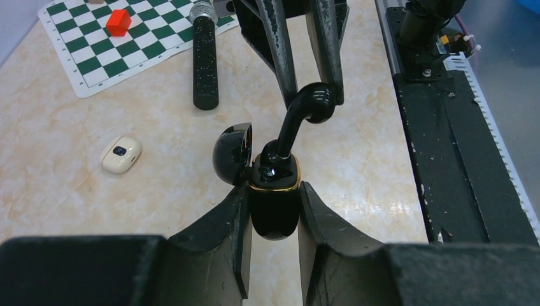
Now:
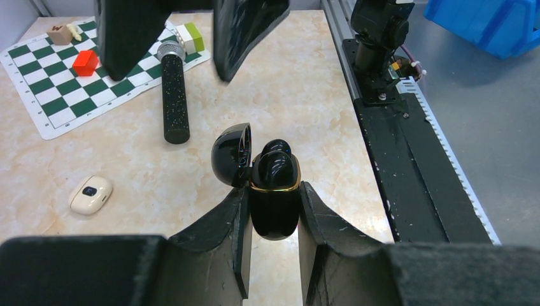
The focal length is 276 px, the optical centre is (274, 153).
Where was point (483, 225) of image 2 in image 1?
[528, 220]
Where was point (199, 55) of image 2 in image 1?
[232, 19]
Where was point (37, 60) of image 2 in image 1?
[73, 18]
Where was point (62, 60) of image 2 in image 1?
[96, 19]
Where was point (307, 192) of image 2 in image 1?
on the gripper
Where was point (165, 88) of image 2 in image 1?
[196, 52]
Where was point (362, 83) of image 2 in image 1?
[405, 57]
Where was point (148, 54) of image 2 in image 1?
[180, 16]
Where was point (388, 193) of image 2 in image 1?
[423, 177]
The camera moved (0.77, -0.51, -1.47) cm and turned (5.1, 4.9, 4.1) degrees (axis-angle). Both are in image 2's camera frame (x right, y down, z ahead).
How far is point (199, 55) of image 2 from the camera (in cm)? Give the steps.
Match in image 1: (232, 19)
Lens distortion: small
Without the rotation = (232, 19) rotated by (-5.1, -4.9, -4.1) degrees = (201, 50)
Disparity in y = 50 - 55 = -5 px, too small to triangulate
Depth ~ 57.9 cm
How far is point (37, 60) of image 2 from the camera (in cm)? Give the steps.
Match in image 1: (73, 18)
Lens distortion: small
Without the rotation = (73, 18) rotated by (-5.1, -4.9, -4.1) degrees = (34, 55)
Disparity in y = 55 - 60 = -5 px, too small to triangulate
Depth ~ 56.7 cm
